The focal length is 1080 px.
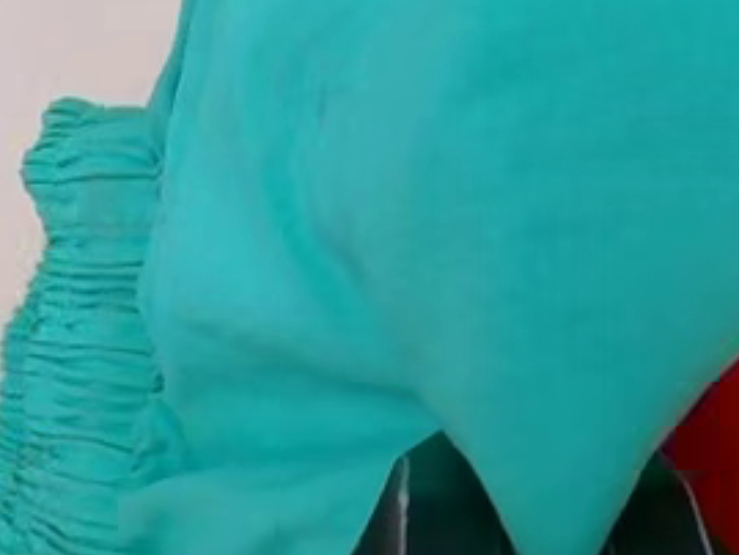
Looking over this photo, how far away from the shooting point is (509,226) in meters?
0.070

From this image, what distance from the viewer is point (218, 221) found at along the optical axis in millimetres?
124

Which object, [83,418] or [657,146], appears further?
[83,418]

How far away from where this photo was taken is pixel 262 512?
118 millimetres

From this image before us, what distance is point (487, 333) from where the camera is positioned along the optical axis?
69 mm

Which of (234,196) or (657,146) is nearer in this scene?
(657,146)

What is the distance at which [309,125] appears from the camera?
104 millimetres

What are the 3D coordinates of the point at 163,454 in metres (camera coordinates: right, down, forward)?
(-0.026, 0.023, 0.139)

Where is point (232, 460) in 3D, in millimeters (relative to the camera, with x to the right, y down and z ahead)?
(-16, 22, 128)

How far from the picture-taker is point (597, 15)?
7.2 centimetres

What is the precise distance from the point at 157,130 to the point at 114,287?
2.5cm

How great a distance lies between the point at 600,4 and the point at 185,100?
0.083m

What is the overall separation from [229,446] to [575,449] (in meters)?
0.069

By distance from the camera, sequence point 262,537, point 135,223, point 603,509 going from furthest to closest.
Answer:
point 135,223, point 262,537, point 603,509

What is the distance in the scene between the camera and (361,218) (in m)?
0.083

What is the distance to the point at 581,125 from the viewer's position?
0.231ft

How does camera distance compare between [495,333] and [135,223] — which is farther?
[135,223]

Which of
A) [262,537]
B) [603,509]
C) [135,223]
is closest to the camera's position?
[603,509]

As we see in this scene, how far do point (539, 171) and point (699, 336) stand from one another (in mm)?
15

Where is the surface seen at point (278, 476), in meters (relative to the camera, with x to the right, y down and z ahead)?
(-0.010, 0.022, 0.119)

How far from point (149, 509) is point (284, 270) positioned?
4.2 cm

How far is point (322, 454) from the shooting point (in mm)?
116
